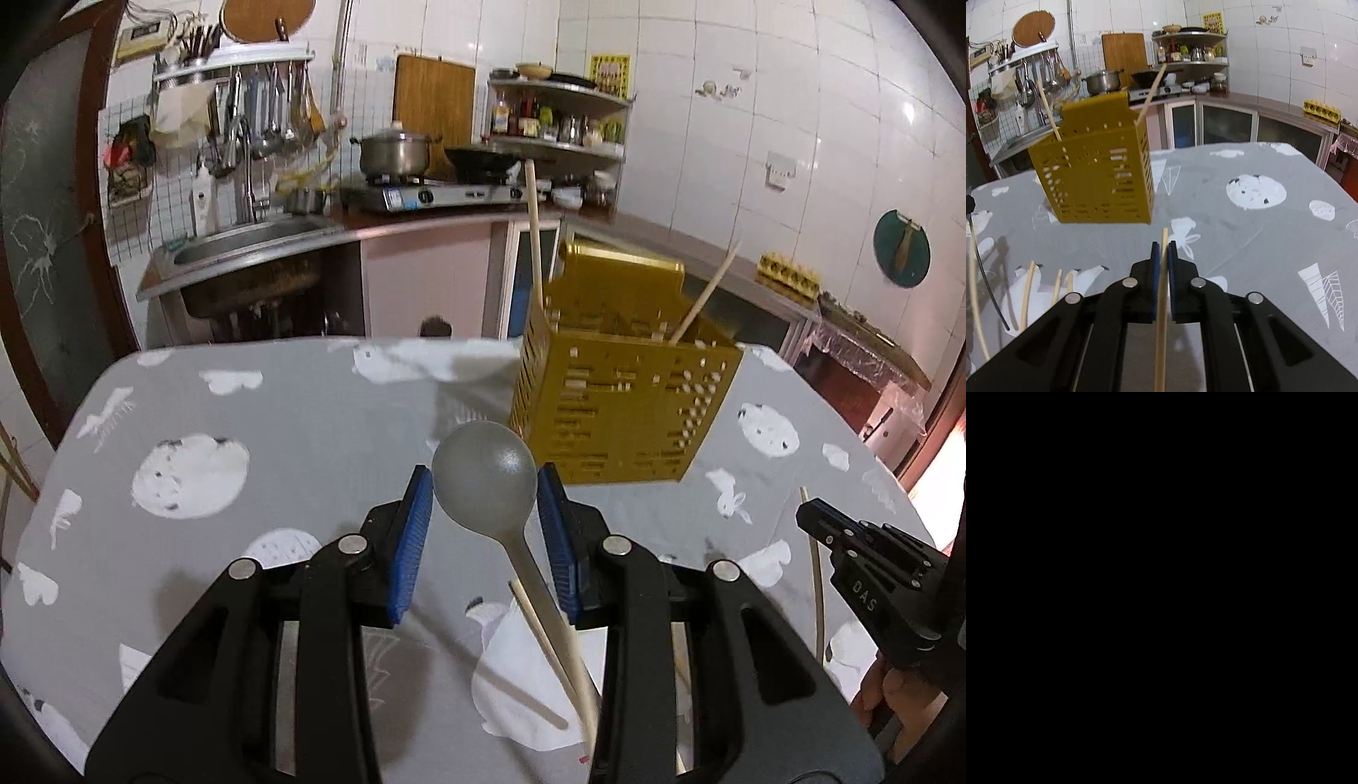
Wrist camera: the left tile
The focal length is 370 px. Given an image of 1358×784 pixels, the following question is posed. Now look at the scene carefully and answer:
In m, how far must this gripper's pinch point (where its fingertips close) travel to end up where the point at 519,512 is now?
0.019

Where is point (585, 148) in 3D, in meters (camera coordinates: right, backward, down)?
(0.507, -1.524, -1.156)

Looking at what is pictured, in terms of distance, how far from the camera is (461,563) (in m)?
0.218

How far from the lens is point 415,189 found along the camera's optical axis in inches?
40.44

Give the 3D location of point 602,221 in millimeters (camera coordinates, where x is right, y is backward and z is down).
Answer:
(492, -1374, -664)

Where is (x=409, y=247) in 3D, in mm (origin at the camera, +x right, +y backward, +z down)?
(-227, -1082, -423)

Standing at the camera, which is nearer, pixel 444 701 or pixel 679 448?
pixel 444 701

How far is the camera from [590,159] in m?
1.723

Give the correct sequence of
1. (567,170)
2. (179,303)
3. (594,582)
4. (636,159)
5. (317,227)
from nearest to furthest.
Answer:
(594,582) < (179,303) < (317,227) < (636,159) < (567,170)

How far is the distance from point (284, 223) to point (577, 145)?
55.24 inches

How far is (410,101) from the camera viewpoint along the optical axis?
1.243m

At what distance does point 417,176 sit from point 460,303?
50.7 centimetres

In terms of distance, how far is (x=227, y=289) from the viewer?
2.551 ft

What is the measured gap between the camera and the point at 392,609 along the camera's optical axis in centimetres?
6.0

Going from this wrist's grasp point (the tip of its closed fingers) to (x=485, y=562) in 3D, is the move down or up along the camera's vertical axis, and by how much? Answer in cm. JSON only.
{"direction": "down", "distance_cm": 7.9}

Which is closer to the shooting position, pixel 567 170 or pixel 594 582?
pixel 594 582

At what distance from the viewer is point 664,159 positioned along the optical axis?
1475mm

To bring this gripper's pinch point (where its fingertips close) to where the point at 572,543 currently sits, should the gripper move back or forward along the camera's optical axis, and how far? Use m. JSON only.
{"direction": "back", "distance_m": 0.054}

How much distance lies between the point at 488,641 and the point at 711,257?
4.757 feet

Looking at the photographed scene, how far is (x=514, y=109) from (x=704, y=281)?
127.0 cm

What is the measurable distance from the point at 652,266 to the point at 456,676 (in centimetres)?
30.7

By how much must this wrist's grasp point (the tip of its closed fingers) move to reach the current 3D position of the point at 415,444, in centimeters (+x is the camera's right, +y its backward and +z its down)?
(-5.3, -16.6, 1.5)

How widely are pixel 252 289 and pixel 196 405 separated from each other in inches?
26.88

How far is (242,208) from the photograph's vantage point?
102.8cm

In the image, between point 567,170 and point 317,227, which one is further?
point 567,170

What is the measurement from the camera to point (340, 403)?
32.6cm

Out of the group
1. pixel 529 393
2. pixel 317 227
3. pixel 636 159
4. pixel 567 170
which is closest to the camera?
pixel 529 393
